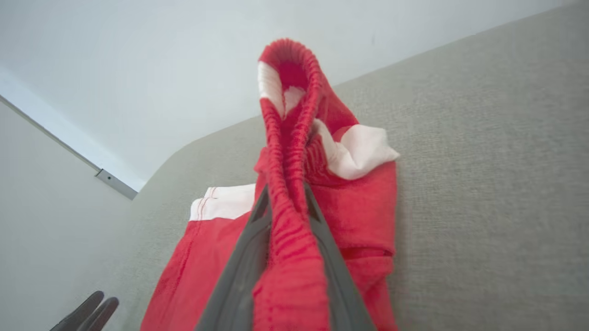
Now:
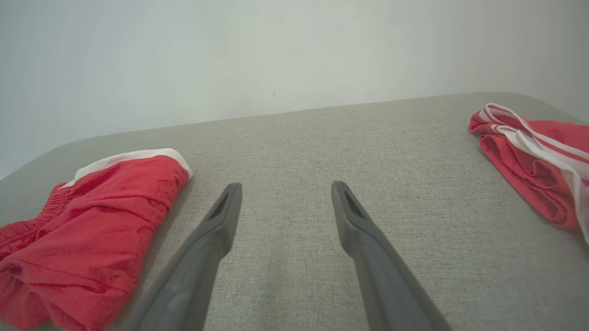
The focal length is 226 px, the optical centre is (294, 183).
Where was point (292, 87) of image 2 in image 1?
[395, 29]
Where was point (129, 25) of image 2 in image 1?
[200, 23]
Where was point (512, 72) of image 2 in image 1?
out of view
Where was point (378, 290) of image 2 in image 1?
on the gripper
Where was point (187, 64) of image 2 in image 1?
[263, 46]
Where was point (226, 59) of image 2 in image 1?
[304, 22]
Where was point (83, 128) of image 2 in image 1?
[189, 140]
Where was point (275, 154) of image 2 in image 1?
[429, 134]
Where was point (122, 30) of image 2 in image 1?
[195, 32]
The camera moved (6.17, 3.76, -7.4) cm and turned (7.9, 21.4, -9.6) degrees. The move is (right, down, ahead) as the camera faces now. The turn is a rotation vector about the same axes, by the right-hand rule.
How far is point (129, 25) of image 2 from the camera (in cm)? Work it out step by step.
Same point in image 1: (200, 23)
Lens distortion: too large to triangulate
Depth by eye ≈ 51.3 cm
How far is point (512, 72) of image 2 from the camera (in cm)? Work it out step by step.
Same point in image 1: out of view, so can't triangulate
Depth by eye ≈ 49.2 cm
